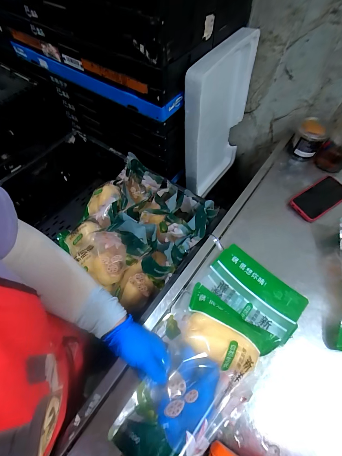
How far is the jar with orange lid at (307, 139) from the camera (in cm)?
68.3
